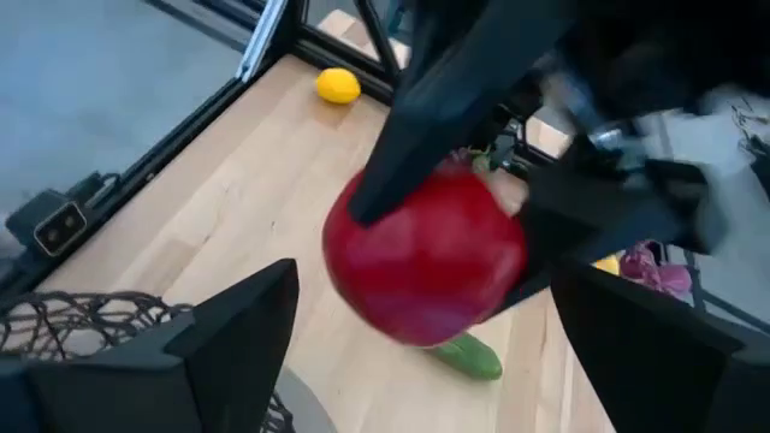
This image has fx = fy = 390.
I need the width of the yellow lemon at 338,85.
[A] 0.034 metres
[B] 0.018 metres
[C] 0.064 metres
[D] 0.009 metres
C
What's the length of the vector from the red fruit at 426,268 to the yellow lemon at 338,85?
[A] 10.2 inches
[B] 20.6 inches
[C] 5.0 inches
B
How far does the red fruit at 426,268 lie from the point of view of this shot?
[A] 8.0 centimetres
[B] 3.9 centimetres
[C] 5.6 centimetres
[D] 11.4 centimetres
D
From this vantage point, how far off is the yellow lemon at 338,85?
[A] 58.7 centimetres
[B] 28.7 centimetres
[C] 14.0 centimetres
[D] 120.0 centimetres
A
